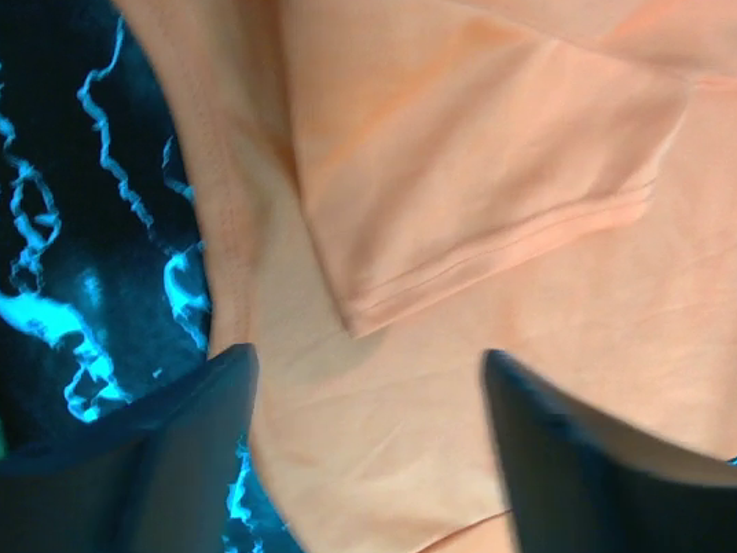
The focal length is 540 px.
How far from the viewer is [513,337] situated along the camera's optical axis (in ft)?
0.838

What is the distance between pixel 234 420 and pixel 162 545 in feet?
0.142

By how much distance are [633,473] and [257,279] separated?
0.517ft

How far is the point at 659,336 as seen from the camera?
285 mm

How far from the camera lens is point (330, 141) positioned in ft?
0.618

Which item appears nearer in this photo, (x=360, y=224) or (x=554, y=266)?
(x=360, y=224)

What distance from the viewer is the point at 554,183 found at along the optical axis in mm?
228

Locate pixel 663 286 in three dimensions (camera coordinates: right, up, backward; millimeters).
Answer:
(152, -5, -273)

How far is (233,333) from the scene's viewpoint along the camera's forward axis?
8.13 inches

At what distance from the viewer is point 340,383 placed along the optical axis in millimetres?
232

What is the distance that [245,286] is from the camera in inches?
7.94

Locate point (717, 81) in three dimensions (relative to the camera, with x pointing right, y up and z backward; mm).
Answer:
(153, 85, -234)

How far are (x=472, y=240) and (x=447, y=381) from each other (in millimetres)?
70

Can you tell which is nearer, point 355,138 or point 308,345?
point 355,138

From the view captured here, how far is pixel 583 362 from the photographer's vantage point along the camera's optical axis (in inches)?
10.93

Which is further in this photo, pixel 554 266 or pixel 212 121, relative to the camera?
pixel 554 266

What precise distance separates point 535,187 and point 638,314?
0.101 meters

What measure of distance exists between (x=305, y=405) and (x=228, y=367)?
112 millimetres

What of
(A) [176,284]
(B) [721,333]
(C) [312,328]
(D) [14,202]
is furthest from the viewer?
(B) [721,333]

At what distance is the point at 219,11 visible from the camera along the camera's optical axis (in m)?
0.166

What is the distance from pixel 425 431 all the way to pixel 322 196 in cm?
12.9

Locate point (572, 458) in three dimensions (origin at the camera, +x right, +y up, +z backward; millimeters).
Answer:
(32, -28, -82)

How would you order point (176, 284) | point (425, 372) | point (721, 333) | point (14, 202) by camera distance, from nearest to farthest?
1. point (14, 202)
2. point (176, 284)
3. point (425, 372)
4. point (721, 333)
